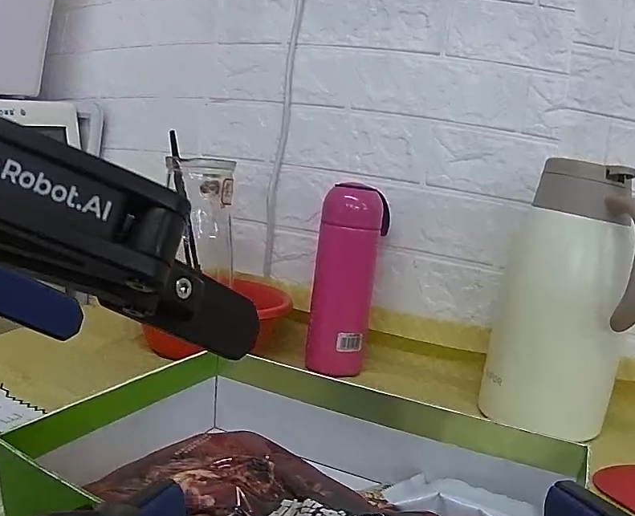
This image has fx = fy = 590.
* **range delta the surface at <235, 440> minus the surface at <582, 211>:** -0.177 m
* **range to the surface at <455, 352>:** 0.639 m
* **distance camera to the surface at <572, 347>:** 0.487 m
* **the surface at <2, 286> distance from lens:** 0.194 m
